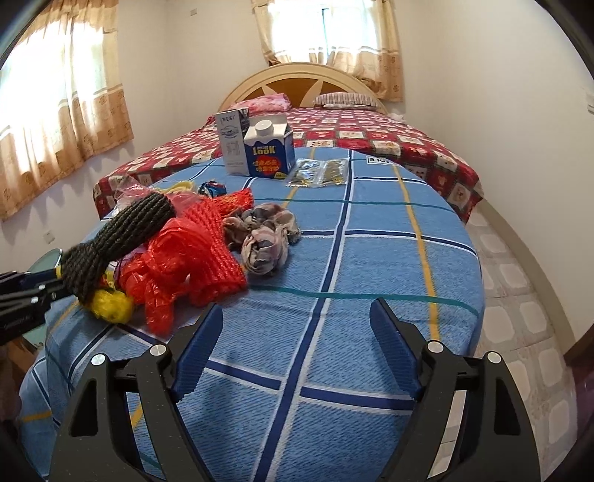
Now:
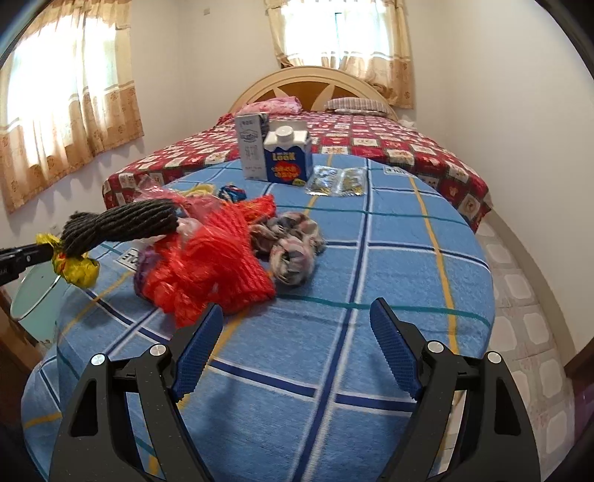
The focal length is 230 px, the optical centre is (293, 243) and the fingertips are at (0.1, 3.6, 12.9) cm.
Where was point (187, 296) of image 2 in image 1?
[157, 287]
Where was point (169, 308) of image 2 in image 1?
[140, 299]
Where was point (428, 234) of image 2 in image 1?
[410, 221]
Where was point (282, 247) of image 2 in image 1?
[253, 237]
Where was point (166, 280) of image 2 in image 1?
[137, 271]
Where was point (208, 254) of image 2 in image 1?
[176, 245]
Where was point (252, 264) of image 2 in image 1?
[223, 255]
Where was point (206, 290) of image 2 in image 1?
[177, 281]
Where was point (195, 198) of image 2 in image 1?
[174, 194]
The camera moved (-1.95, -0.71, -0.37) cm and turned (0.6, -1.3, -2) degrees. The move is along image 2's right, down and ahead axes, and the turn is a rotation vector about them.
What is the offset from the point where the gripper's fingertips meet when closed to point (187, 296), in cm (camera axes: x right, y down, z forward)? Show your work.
Same point in image 1: (157, 287)
Lens distortion: too large to triangulate
Estimated depth ≈ 14.5 cm
Right of the camera ≈ -7.4 cm
Down from the camera ≈ 3.7 cm
Offset = (right, down, depth) − fingertips = (-7.4, 3.7, 14.5) − (0.1, 3.6, 12.9) = (-7.5, 0.1, 1.6) cm
Between the fingers? no
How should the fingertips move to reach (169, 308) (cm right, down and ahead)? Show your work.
Same point in image 1: (140, 299)
Lens distortion: too large to triangulate
Estimated depth ≈ 14.0 cm
Right of the camera ≈ -8.8 cm
Down from the camera ≈ 4.6 cm
Offset = (right, down, depth) − fingertips = (-8.8, 4.6, 14.0) − (0.1, 3.6, 12.9) = (-8.9, 1.0, 1.1) cm
Between the fingers? no
